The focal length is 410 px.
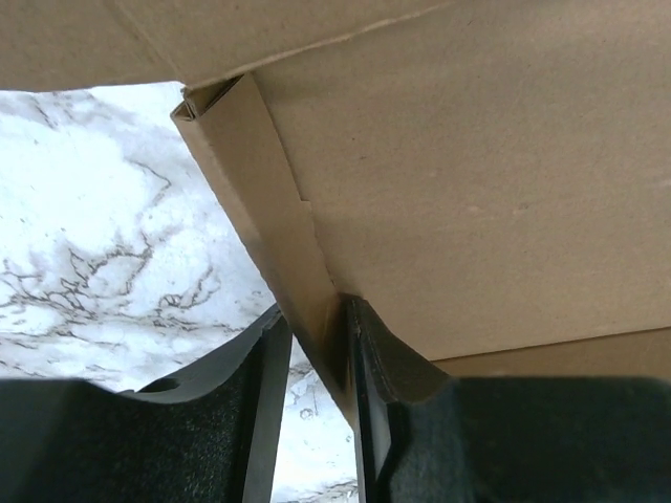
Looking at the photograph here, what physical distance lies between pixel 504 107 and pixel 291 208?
6.2cm

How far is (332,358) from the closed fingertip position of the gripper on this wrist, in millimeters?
21

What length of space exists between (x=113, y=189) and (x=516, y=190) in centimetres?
13.6

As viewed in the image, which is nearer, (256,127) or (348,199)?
(256,127)

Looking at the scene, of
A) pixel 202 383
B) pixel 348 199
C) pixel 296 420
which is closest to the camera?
pixel 202 383

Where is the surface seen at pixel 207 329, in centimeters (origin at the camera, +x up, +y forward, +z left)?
(-3.0, 17.0, 5.5)

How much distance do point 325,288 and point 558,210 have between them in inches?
3.00

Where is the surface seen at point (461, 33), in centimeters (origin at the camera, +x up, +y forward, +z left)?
(5.1, 9.4, -2.8)

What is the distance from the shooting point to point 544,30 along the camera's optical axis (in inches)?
3.69

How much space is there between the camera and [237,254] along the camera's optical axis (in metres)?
0.159

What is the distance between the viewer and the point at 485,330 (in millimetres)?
158

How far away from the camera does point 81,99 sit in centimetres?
13.6

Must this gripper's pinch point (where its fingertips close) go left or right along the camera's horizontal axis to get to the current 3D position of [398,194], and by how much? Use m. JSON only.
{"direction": "right", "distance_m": 0.025}

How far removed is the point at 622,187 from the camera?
12.0 centimetres

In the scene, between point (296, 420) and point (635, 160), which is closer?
point (635, 160)

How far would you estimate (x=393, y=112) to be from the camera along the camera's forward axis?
10.6 centimetres

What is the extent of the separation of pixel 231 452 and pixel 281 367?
54 mm

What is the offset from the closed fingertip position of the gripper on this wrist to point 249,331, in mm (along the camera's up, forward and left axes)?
(-1, -40, 17)

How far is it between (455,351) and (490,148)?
8.6cm

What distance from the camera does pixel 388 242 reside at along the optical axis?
0.133m

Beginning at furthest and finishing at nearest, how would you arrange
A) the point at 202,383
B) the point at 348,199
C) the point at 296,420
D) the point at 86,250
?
the point at 296,420, the point at 86,250, the point at 348,199, the point at 202,383

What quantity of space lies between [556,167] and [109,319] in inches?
6.68

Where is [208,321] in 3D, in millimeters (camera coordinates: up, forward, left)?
(-26, 169, 54)

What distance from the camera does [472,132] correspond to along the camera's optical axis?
10.9 cm

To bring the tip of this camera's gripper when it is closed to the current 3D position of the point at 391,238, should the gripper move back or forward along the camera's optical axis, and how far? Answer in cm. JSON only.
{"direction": "back", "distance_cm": 1.8}

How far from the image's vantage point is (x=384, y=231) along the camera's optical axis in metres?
0.130

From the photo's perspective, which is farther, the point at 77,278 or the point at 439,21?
the point at 77,278
